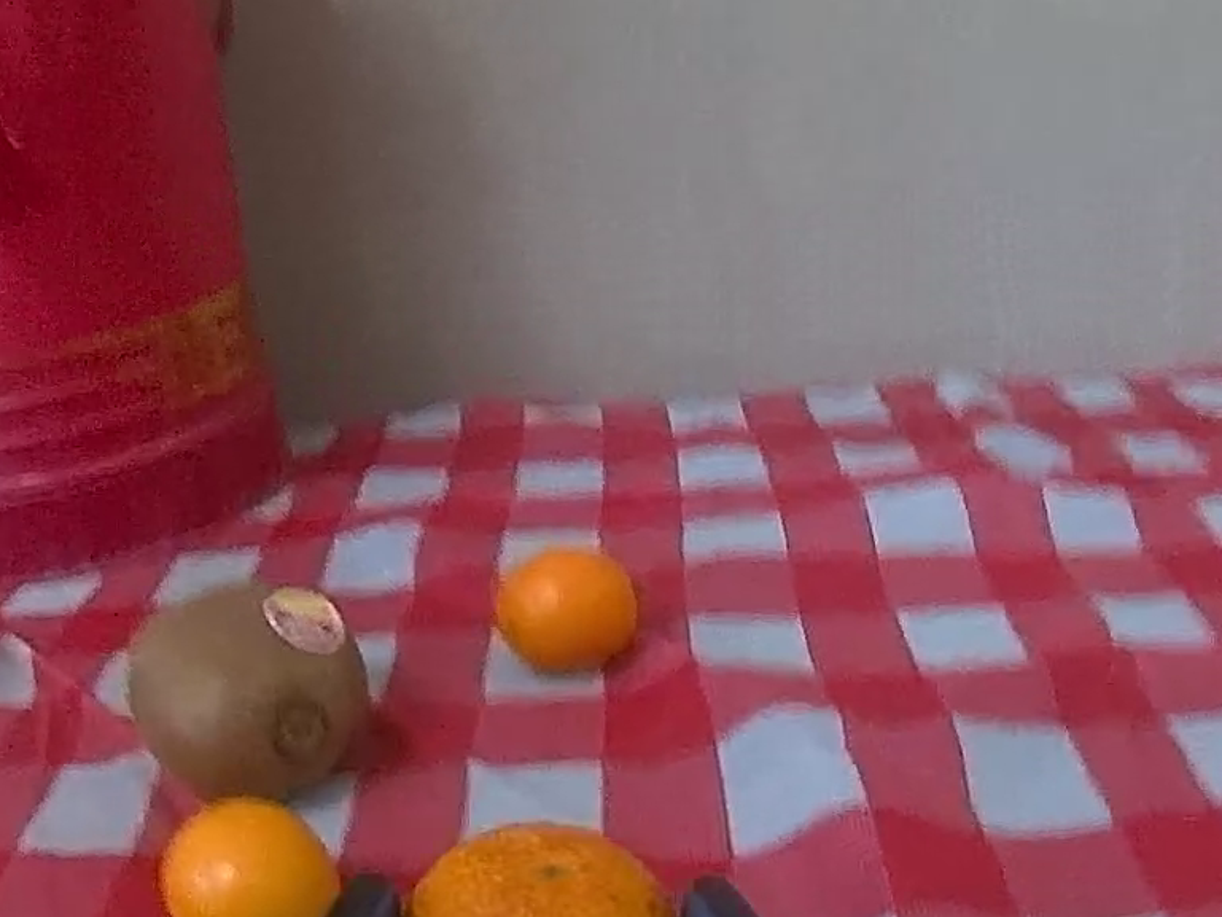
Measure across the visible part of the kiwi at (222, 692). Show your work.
True size: about 5.7 cm
Edge pixels: (129, 692), (368, 692)
Apparent size = 368 - 129 = 239 px
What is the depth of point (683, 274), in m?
0.496
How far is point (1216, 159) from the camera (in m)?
0.450
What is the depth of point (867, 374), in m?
0.510
